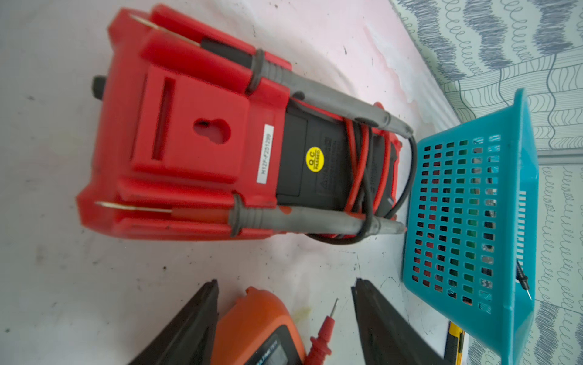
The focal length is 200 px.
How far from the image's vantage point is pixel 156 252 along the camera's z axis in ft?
0.357

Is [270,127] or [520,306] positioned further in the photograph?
[520,306]

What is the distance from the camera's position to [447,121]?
39.1 cm

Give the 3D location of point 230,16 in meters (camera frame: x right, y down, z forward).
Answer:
(-0.036, -0.095, 0.129)

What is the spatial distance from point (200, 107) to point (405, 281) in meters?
0.315

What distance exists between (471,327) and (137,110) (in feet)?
1.035

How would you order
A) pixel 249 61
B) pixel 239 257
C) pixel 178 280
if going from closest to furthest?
pixel 249 61
pixel 178 280
pixel 239 257

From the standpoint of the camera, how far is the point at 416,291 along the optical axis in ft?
0.851

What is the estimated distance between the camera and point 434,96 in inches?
13.83

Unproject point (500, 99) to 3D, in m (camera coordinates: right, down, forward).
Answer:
(0.425, -0.146, 0.407)

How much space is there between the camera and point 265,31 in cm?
14.6

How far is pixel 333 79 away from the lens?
0.191 meters

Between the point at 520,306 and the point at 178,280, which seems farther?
the point at 520,306

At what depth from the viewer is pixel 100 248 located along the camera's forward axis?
0.313 ft

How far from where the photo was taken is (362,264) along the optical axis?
225 millimetres

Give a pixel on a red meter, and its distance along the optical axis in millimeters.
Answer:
[189,142], 71 millimeters

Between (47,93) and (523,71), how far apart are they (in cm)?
57.2

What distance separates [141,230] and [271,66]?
74 mm
